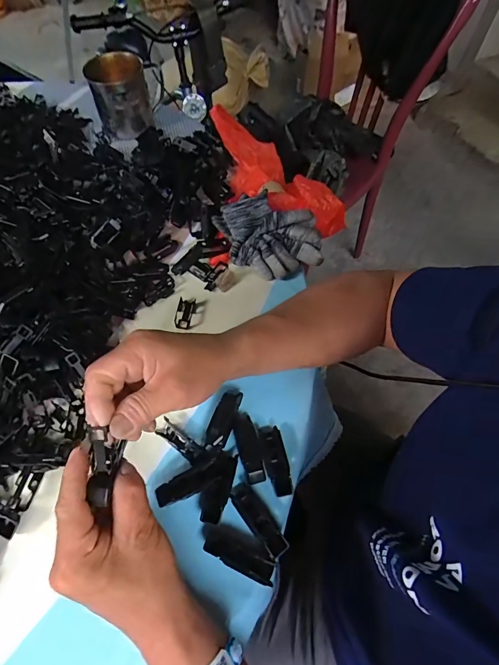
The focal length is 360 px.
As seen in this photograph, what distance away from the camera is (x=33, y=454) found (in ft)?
1.113

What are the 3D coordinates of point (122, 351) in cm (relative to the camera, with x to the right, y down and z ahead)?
(-9.7, 1.5, 26.5)

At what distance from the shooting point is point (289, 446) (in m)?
0.361

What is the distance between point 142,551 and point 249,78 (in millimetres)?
2442

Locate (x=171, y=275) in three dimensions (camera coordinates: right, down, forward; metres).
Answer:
(-0.103, -0.073, 0.469)

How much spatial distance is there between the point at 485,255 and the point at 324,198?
5.246 feet

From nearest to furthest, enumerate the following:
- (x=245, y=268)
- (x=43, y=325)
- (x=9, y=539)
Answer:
(x=9, y=539) < (x=43, y=325) < (x=245, y=268)

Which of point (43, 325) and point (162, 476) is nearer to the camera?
point (162, 476)

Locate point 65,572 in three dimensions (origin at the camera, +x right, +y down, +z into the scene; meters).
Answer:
(-0.121, 0.158, 0.220)

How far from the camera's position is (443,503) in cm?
30.4

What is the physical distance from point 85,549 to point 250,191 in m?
0.482

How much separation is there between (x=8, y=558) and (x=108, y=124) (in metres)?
0.656

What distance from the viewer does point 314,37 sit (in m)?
2.044

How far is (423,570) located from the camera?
0.284m

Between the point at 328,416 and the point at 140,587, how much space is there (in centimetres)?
32.3

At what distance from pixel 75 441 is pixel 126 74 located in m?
0.603

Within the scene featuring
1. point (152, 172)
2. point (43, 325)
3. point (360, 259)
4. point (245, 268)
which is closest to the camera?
point (43, 325)

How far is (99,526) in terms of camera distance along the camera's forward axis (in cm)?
24.3

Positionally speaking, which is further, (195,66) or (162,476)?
(195,66)

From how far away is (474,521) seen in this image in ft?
0.838

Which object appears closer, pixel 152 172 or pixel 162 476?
pixel 162 476

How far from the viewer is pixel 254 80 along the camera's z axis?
2.147 m

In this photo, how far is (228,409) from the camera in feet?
1.231
